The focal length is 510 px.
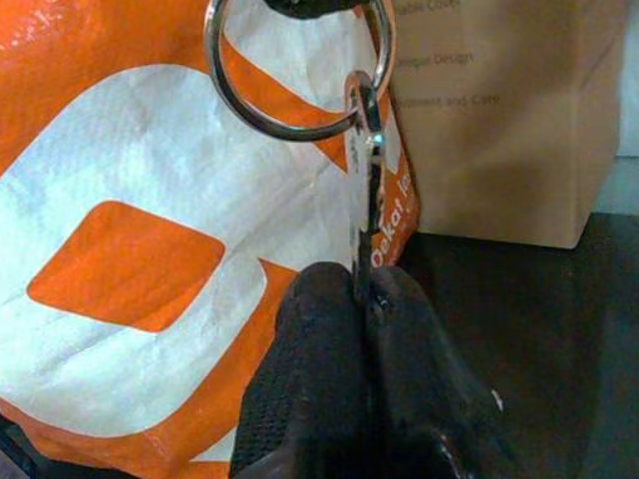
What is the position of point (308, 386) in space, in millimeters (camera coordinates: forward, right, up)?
(62, -1, -18)

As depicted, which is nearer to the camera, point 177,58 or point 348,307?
point 348,307

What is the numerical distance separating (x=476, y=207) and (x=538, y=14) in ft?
0.50

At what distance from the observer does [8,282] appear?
0.645 ft

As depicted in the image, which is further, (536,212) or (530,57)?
(536,212)

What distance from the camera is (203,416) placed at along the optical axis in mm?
258

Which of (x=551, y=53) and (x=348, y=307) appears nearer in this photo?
(x=348, y=307)

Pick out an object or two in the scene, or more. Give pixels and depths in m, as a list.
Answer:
- key (360, 225): 0.090 m

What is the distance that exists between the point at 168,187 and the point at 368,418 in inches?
6.95

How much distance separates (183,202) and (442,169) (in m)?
0.25

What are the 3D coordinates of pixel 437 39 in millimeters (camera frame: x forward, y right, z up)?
(353, 81, 137)

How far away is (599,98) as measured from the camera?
0.38 metres

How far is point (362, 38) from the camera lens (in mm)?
305

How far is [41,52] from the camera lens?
0.18 m

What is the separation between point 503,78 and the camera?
34.5 cm

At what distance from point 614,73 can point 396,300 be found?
439 millimetres

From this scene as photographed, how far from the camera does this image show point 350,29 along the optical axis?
0.29 metres

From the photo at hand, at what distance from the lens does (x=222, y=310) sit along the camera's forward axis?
0.804 feet
